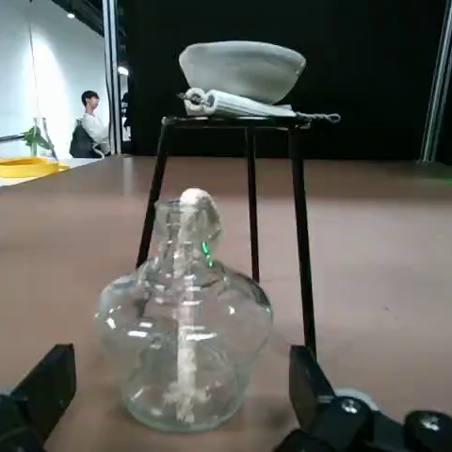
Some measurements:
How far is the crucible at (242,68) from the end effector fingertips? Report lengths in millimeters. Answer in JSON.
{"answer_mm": 129}
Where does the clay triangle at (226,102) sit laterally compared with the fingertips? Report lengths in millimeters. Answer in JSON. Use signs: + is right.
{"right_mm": 18}
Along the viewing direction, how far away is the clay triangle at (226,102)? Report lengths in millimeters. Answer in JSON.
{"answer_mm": 167}
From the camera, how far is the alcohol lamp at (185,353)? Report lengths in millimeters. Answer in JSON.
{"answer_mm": 137}
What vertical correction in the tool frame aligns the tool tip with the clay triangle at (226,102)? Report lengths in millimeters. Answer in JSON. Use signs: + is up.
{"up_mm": 107}
